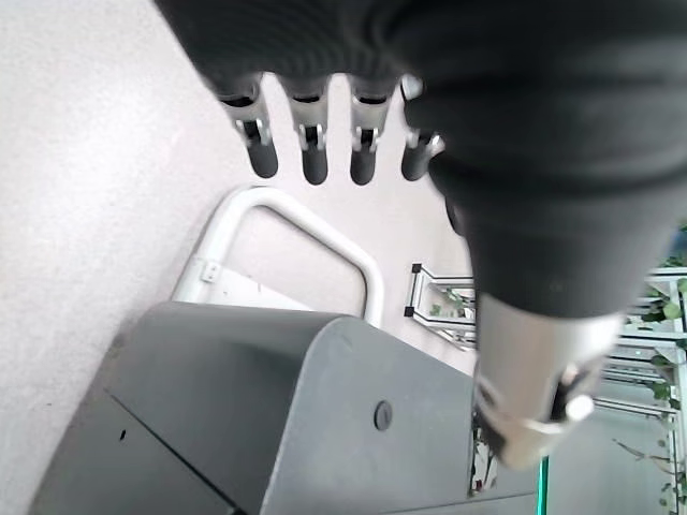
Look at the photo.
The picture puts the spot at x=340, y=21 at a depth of 6.4cm.
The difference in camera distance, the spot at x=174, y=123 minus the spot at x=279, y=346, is 35.6cm.
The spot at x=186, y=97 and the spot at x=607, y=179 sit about 71.0cm from each other.
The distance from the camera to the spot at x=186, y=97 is 60.1cm.
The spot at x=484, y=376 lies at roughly 8.6cm from the camera.
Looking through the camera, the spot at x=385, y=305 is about 104.3cm away.
